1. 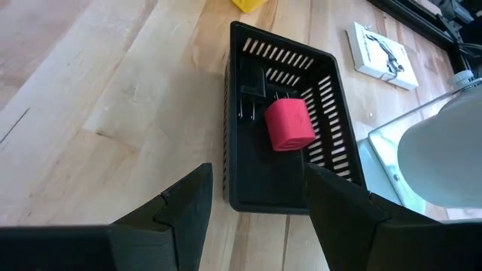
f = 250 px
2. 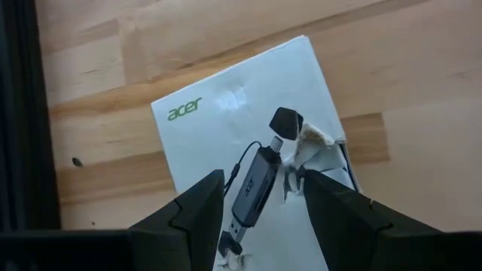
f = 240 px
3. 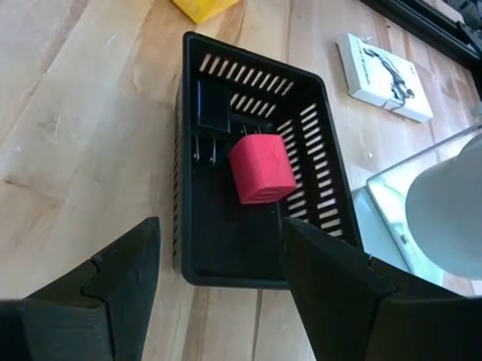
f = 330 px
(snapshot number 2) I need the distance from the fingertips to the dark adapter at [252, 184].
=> Roughly 1.9 cm.
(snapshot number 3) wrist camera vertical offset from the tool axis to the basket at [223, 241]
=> Looks like 5.6 cm down.
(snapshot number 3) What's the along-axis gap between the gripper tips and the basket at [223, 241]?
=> Around 9.0 cm forward.
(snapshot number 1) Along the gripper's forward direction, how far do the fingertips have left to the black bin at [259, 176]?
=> Approx. 9.1 cm.
